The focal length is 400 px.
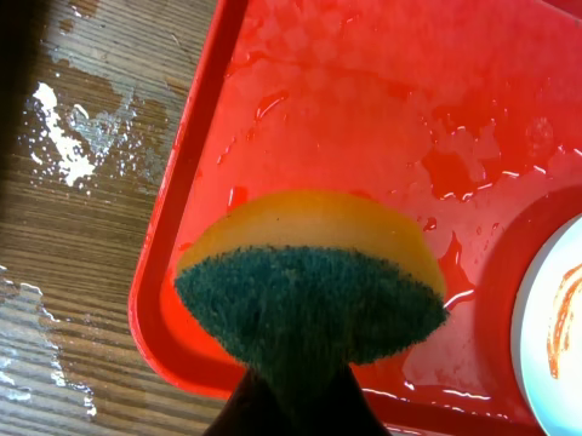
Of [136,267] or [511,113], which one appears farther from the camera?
[511,113]

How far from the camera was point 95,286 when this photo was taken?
0.212m

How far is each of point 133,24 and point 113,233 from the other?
0.367ft

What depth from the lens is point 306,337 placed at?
7.2cm

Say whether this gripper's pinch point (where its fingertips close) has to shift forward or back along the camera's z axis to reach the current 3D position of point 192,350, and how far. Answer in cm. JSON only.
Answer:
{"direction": "forward", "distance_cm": 12.4}

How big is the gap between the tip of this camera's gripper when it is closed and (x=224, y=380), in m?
0.138

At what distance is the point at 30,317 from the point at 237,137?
14.4 centimetres

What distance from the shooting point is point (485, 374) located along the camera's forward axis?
0.837 ft

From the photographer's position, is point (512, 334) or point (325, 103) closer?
point (325, 103)

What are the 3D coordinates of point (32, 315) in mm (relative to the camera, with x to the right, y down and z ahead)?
(-135, 51, 207)

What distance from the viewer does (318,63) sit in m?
0.227

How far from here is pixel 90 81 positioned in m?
0.208

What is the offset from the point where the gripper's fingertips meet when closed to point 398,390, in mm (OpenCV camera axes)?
(66, 75, 150)

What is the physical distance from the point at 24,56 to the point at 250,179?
13.0cm

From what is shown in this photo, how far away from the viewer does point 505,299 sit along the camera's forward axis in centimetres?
25.5

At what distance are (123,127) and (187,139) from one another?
37 mm

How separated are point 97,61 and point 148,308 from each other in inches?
5.23

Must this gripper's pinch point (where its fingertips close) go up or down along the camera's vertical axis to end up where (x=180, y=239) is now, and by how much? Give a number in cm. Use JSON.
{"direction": "up", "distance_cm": 2.2}

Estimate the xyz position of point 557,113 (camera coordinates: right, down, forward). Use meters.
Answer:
(0.178, -0.070, 0.256)

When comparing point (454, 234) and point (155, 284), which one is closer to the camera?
point (155, 284)

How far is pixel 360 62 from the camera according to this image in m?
0.231

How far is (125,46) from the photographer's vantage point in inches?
8.28

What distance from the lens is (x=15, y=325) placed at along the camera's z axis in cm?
20.6

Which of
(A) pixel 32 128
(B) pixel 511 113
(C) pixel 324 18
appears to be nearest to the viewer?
(A) pixel 32 128

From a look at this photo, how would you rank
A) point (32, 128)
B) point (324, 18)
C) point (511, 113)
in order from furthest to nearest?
point (511, 113) → point (324, 18) → point (32, 128)

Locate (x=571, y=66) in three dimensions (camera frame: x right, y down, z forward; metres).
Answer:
(0.188, -0.102, 0.256)

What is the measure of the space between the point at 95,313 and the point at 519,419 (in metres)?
0.280
